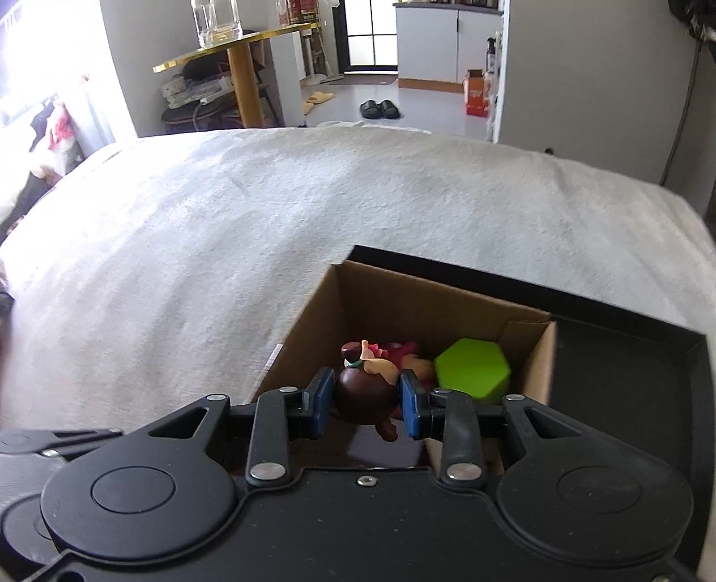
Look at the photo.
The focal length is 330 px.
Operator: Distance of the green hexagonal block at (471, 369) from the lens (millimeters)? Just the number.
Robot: 208
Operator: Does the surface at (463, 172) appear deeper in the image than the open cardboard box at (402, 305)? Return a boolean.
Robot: True
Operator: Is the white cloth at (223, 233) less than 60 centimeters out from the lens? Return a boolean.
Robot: True
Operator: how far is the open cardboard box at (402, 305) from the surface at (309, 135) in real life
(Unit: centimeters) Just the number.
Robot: 55.7
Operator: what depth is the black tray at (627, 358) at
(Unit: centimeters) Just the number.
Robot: 25.5
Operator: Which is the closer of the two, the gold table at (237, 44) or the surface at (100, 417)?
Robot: surface at (100, 417)
